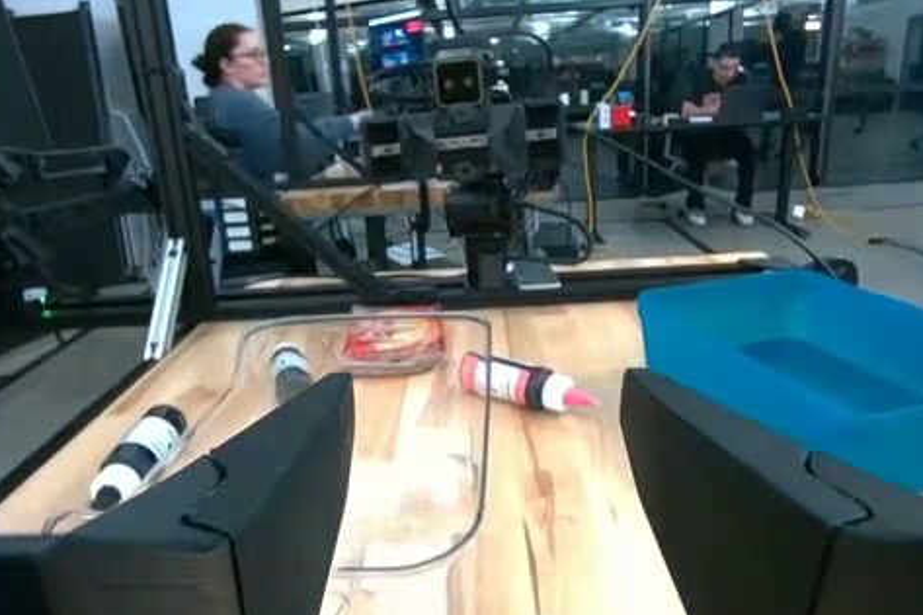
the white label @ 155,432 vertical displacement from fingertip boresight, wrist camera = down by 19.9cm
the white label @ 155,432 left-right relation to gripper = left
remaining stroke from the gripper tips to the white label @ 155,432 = 30.1cm
